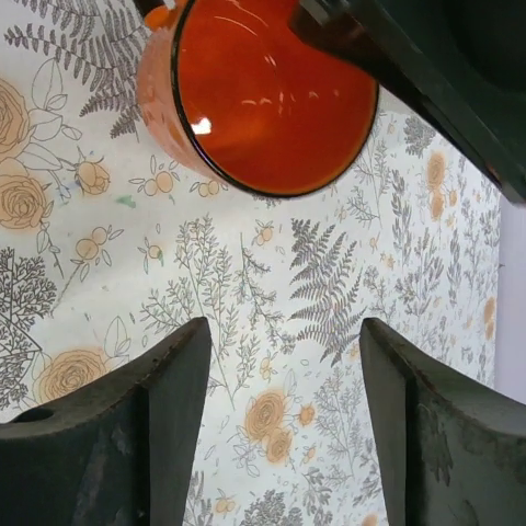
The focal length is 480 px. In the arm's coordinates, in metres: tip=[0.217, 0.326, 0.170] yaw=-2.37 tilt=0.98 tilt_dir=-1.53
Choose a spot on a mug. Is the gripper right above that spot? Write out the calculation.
Mug: at (258, 106)
Spot straight below the gripper: (85, 260)
Error right in the image ≈ 0.068 m
Error up in the image ≈ 0.080 m
Image right, in the arm's axes = (cos(yaw), sin(yaw)) = (cos(-2.37), sin(-2.37)) = (-0.717, -0.697)
Image up, in the arm's axes = (-sin(yaw), cos(yaw)) = (0.697, -0.717)
Move = error right × image right + error up × image up = 0.068 × (-0.717, -0.697) + 0.080 × (0.697, -0.717) = (0.007, -0.105) m
Goal = tip + move = (0.217, 0.326) + (0.007, -0.105) = (0.224, 0.221) m
Distance to move = √(0.007² + (-0.105)²) = 0.105 m
Lined up (within 0.02 m)? 0.105 ≥ 0.02, so no
